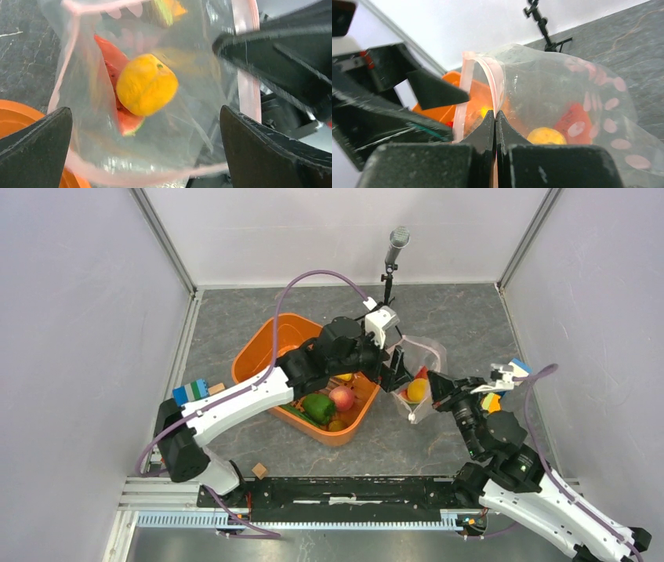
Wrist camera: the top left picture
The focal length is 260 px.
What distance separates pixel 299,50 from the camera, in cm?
16.2 centimeters
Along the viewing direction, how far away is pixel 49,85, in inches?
15.4 inches
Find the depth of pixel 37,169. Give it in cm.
9.9 centimeters
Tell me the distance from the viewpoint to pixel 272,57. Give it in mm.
166 millimeters
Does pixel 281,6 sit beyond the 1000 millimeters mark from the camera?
No
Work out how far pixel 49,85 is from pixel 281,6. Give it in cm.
54.0 centimeters
